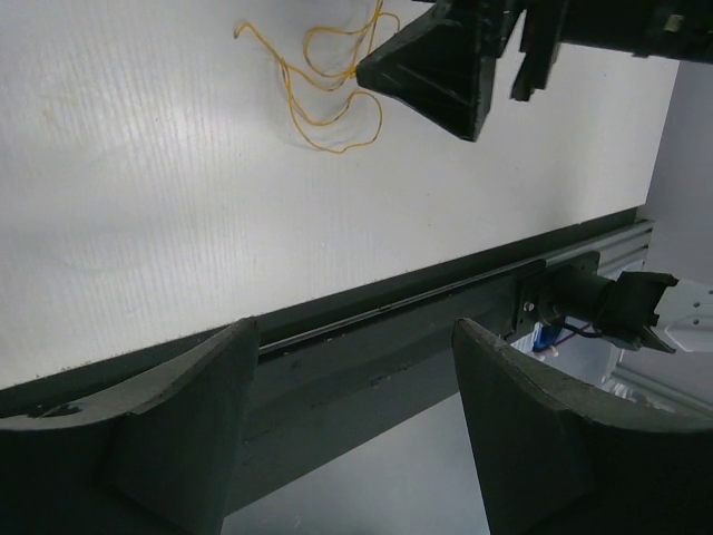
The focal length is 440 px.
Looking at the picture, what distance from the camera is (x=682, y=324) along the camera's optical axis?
1.416 ft

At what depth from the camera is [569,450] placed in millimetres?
68

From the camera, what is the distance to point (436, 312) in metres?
0.44

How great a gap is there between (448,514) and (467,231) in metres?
0.41

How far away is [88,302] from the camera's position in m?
0.24

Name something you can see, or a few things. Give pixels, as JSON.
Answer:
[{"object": "orange cable", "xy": [330, 151]}]

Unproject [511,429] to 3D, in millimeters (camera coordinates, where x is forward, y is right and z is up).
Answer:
(93, 33, -33)

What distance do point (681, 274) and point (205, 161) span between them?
0.81 metres

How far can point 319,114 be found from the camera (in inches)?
11.66

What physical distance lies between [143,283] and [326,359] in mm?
162

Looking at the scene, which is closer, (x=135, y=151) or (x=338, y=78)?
(x=135, y=151)

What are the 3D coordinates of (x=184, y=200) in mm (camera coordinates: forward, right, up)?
(258, -104, 44)

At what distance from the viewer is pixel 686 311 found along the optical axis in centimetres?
43.6

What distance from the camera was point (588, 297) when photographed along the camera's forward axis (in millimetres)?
530

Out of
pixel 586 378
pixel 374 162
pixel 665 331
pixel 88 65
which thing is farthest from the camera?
pixel 586 378

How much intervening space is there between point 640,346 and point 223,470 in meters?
0.50

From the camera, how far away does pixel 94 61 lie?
21.1 centimetres

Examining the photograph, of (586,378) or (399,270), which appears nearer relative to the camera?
(399,270)
